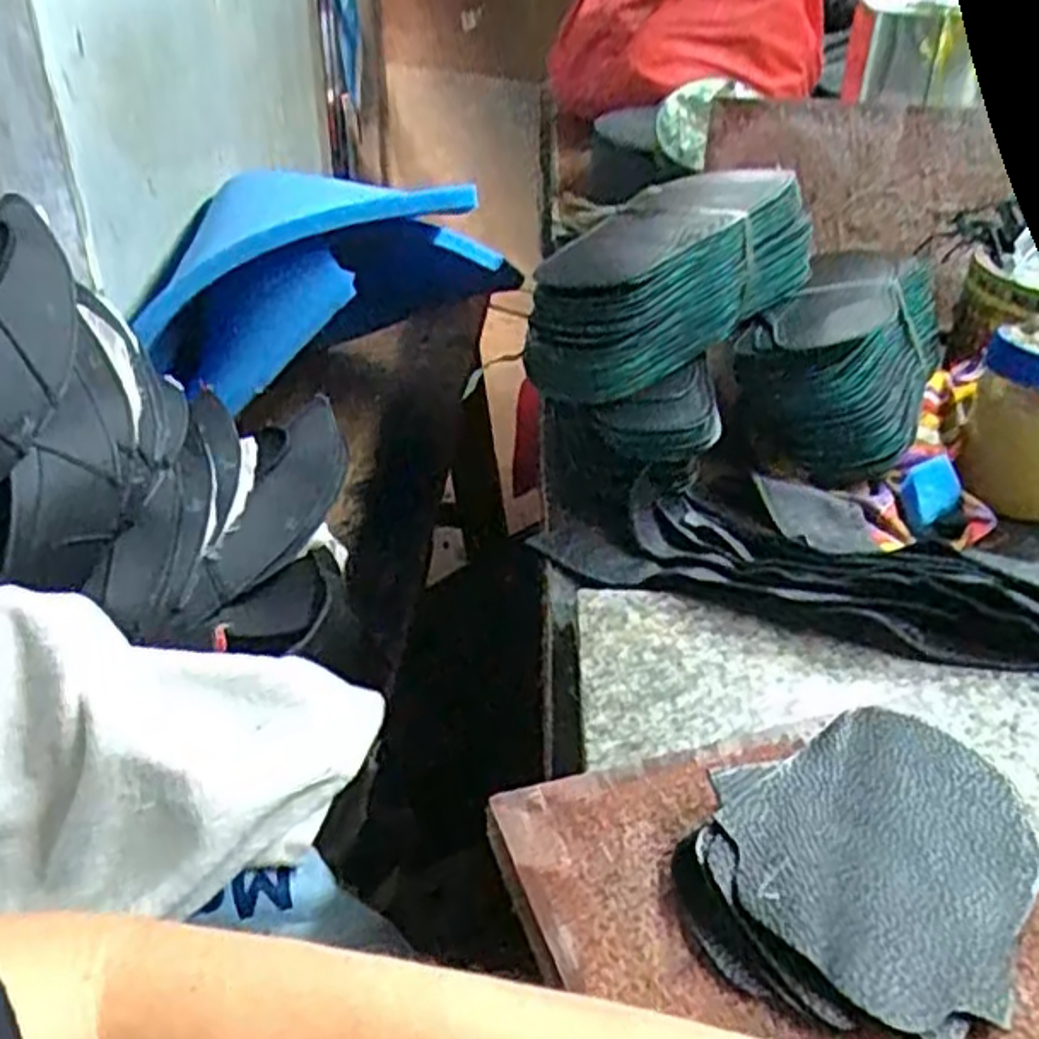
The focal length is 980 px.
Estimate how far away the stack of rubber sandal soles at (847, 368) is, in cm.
63.5
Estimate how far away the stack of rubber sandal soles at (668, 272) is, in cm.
62.7
